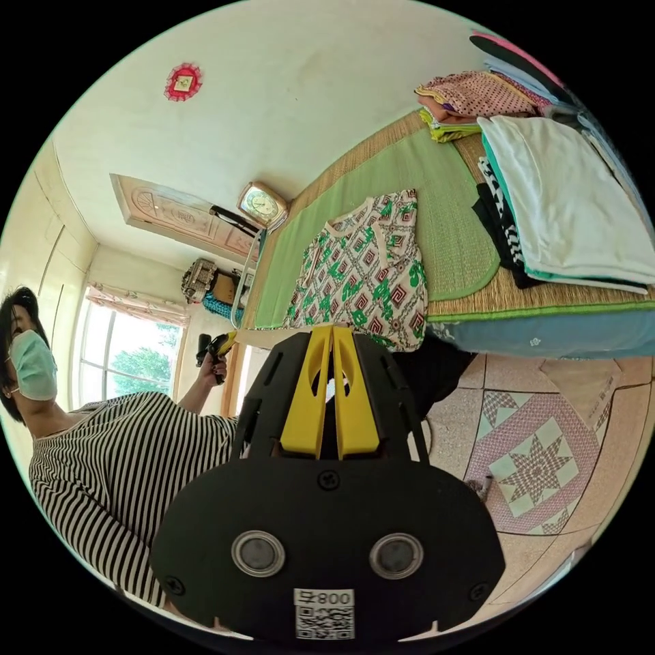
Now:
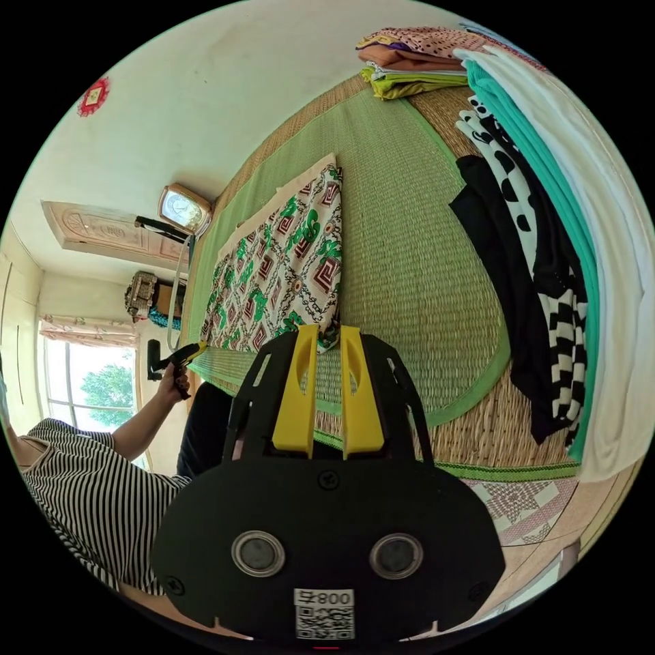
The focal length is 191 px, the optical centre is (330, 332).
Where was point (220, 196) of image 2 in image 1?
[297, 197]
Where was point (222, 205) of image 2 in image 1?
[300, 205]
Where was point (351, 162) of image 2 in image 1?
[420, 186]
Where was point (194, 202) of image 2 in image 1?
[274, 200]
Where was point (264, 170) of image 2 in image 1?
[348, 182]
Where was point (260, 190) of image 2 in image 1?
[347, 196]
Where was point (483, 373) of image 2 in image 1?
[488, 272]
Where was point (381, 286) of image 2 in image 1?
[441, 245]
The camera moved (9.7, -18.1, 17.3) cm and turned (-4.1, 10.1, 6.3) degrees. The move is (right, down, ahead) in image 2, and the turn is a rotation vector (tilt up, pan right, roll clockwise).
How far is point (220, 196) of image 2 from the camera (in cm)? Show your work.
In image 1: (297, 197)
Lens distortion: too large to triangulate
Depth: about 81.8 cm
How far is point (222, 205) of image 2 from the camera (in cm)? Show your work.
In image 1: (300, 205)
Lens distortion: too large to triangulate
Depth: about 74.3 cm
